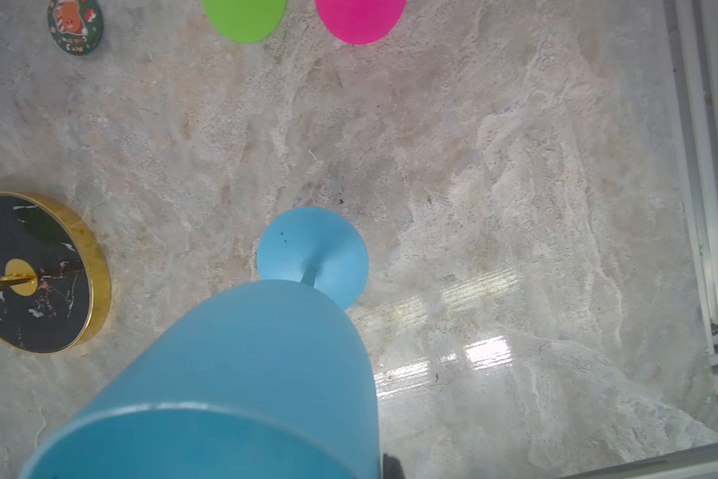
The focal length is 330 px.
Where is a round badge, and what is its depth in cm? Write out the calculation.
Position in the image: (76, 26)
Opposite edges: (48, 23), (102, 23)
Size in pixels = 102 - 48 = 54 px
Real size ≈ 4.9 cm
Distance from the camera = focal length · real size / size in pixels = 330 · 4.9 / 54 = 29.9 cm
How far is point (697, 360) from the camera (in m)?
0.29
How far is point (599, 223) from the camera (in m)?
0.28
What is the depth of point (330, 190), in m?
0.30
